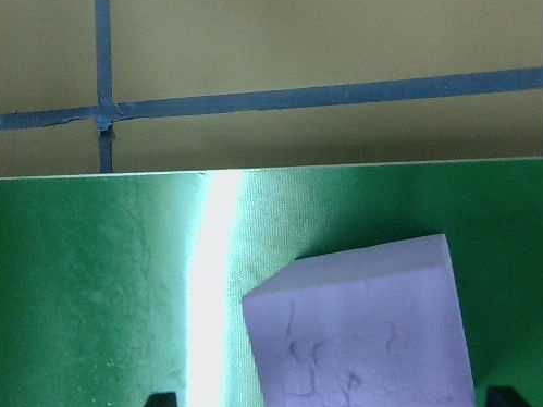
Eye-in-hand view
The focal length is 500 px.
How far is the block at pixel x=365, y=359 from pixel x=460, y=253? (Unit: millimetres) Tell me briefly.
About 67 mm, straight-line.
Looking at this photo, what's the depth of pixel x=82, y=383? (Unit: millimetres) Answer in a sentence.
I'd say 234 mm.
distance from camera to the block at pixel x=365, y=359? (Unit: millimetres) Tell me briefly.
Roughly 138 mm from the viewpoint.
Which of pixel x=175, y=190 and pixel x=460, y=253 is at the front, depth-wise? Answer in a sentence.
Pretty sure it's pixel x=460, y=253.
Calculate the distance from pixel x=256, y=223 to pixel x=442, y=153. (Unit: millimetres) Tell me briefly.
Close to 105 mm.
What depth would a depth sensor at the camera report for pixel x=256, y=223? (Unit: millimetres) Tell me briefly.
206 mm from the camera.
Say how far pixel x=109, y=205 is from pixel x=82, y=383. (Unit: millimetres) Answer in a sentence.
My estimate is 84 mm.
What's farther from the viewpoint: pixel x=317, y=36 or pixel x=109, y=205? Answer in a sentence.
Pixel x=317, y=36 sits farther back.
